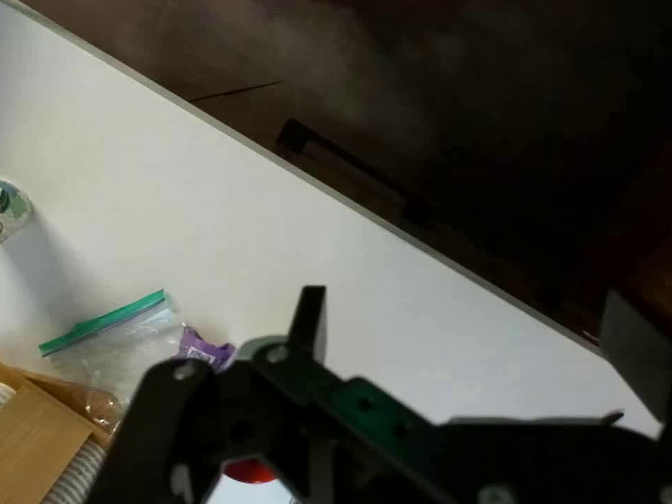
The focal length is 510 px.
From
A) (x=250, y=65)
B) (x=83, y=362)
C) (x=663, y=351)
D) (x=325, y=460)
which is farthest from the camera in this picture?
(x=250, y=65)

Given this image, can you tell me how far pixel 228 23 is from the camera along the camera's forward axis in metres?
1.318

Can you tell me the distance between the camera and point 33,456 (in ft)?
1.844

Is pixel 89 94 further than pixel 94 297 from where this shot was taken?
No

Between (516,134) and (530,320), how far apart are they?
903 millimetres

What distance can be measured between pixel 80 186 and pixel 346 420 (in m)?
0.558

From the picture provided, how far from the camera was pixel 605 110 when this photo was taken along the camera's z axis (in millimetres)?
1312

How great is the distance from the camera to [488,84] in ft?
4.348

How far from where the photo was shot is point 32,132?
1.791ft

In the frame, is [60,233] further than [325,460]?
Yes

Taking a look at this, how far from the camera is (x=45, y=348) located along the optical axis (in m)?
0.631

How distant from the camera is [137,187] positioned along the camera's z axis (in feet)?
1.837

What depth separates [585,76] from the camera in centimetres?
129.4

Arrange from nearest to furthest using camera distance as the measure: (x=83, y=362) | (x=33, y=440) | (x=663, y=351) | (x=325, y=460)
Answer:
(x=325, y=460) < (x=663, y=351) < (x=33, y=440) < (x=83, y=362)

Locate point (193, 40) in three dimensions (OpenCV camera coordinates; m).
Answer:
(-0.362, -0.539, 1.338)

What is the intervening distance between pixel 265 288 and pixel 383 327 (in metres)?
0.145

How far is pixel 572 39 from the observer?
4.171 ft

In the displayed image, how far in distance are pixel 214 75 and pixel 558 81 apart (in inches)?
35.19

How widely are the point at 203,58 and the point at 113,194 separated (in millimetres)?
905

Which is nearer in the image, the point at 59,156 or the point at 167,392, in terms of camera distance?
the point at 167,392

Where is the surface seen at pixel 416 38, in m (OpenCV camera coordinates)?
(0.205, -0.545, 1.304)

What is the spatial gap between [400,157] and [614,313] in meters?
1.284

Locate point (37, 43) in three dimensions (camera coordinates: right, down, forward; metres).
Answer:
(-0.287, -0.202, 0.515)
